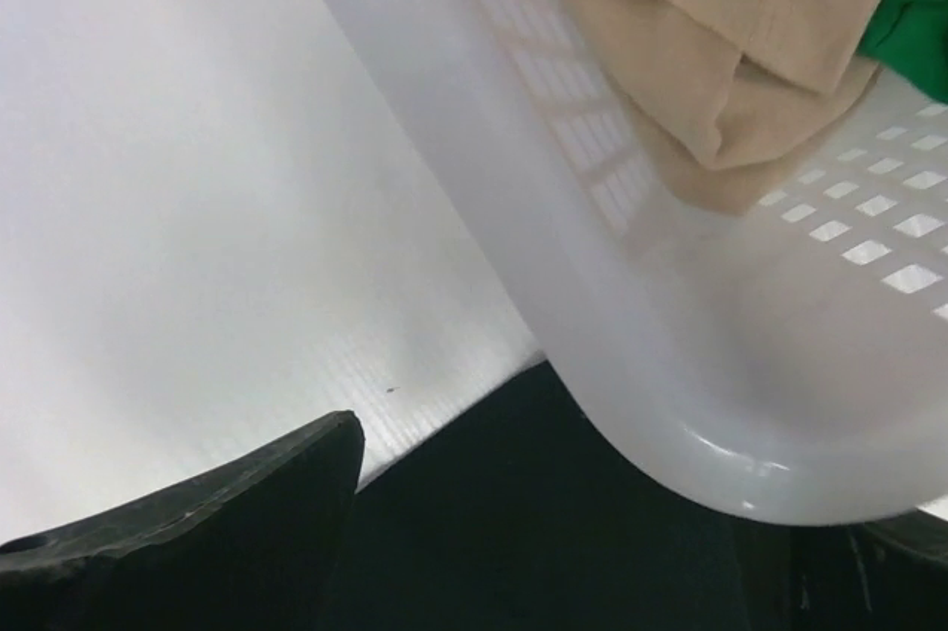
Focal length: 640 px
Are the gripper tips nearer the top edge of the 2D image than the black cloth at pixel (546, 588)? Yes.
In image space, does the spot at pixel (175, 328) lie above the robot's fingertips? Yes.
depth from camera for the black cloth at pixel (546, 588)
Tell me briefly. Depth: 207 mm.
